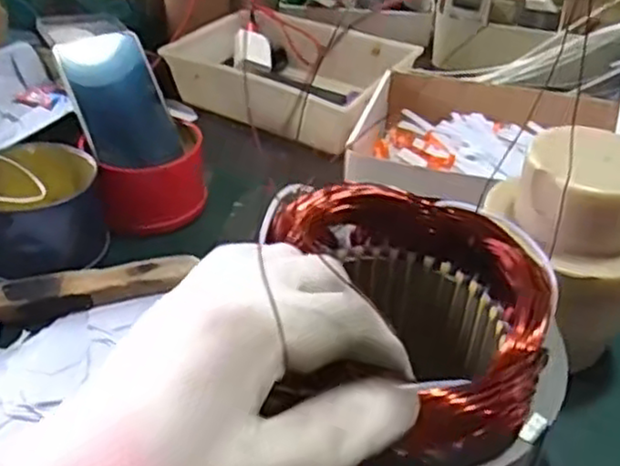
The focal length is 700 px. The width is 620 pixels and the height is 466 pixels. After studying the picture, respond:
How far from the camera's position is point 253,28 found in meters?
0.865

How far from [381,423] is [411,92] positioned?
526 mm

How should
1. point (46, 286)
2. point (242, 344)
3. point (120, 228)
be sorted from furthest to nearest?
point (120, 228) → point (46, 286) → point (242, 344)

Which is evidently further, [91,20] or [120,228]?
[91,20]

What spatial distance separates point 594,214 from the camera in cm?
41.5

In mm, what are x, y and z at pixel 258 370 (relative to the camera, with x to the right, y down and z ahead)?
(-16, 44, 225)

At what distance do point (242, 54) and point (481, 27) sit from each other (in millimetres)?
295

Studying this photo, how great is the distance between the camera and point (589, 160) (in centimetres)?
42.6

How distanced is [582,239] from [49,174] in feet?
1.327

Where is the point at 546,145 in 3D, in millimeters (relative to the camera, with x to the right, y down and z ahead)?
(147, -54, 437)

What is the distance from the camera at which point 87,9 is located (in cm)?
87.4

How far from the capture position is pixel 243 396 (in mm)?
223

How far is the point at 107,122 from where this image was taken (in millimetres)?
620

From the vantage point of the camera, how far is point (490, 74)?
83.5cm

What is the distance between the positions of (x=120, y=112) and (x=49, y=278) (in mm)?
177

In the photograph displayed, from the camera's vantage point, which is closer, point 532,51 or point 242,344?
point 242,344

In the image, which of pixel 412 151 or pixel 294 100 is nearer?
pixel 412 151

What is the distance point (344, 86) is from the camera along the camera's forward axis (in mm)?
812

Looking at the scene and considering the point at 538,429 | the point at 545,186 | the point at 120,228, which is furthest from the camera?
the point at 120,228

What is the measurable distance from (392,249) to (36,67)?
0.537 meters

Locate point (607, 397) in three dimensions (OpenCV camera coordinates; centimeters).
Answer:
(20.5, 11.3, 49.0)

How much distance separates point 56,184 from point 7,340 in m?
0.132

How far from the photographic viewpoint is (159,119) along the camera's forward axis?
635 mm
